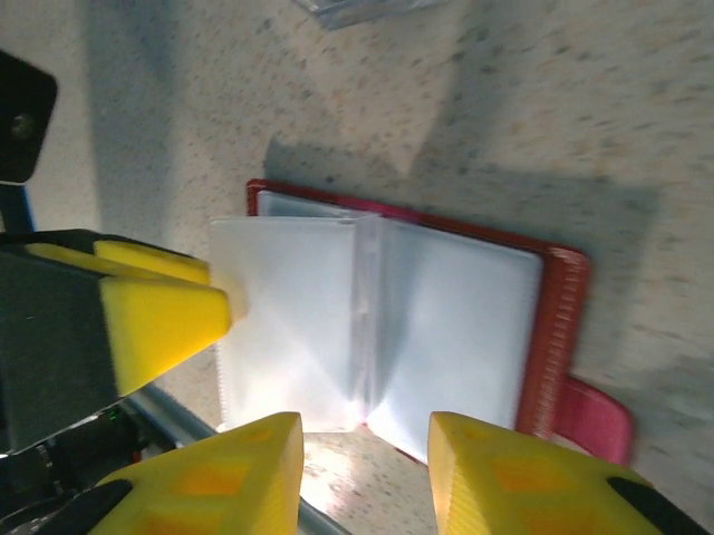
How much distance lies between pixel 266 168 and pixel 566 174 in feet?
0.457

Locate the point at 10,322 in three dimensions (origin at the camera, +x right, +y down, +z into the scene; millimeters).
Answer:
(-95, 14, 118)

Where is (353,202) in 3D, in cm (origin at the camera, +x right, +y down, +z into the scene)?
(-0.2, -2.8, 17.6)

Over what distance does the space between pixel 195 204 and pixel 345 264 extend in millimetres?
148

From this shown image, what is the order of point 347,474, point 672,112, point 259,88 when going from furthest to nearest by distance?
point 347,474, point 259,88, point 672,112

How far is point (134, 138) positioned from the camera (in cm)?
30.5

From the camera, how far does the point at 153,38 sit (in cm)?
25.7

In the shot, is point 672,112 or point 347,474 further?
point 347,474

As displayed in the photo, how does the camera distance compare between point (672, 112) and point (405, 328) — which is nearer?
point (672, 112)

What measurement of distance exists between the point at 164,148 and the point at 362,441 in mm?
215

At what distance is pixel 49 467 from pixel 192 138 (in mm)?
334

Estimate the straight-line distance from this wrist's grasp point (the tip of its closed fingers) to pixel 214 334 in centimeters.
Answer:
7.0

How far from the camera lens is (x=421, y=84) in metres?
0.146

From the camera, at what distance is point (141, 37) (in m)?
0.266

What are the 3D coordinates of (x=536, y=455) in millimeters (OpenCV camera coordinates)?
(29, 30, 70)

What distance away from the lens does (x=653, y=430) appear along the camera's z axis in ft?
0.399

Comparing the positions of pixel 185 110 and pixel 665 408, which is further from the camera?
pixel 185 110

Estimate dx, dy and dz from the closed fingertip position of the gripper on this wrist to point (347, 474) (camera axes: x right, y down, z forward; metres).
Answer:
(-0.007, 0.070, 0.131)

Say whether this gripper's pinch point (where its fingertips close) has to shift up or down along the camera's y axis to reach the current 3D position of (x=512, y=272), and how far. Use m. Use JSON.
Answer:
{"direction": "up", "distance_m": 0.034}

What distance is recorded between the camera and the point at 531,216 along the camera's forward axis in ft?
0.430

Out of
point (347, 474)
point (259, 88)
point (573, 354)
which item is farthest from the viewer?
point (347, 474)

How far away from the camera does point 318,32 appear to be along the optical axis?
0.171 metres

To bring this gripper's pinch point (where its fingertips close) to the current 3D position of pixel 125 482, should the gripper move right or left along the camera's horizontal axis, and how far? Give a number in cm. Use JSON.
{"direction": "left", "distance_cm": 3.5}

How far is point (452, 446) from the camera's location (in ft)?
0.240

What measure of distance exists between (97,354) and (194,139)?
0.166 m

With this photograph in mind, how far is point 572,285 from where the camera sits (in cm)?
12.5

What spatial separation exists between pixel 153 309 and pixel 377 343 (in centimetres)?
8.4
